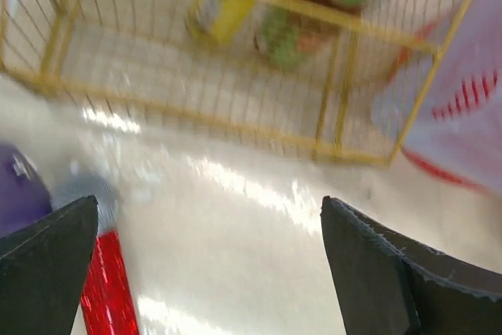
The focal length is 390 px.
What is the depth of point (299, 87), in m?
0.384
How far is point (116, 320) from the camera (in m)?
0.296
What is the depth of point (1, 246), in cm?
9.3
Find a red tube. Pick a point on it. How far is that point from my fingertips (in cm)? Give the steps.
Where the fingertips would meet: at (208, 203), depth ≈ 14.8 cm
Red tube: at (106, 299), depth ≈ 29.4 cm
Ahead = object depth - fingertip depth = 29.4 - 14.8 = 14.6 cm
Right of the fingertips ≈ -8.7 cm
Down from the fingertips ≈ 9.9 cm
Distance = √(ahead² + right² + down²) = √(14.6² + (-8.7)² + 9.9²) = 19.7 cm
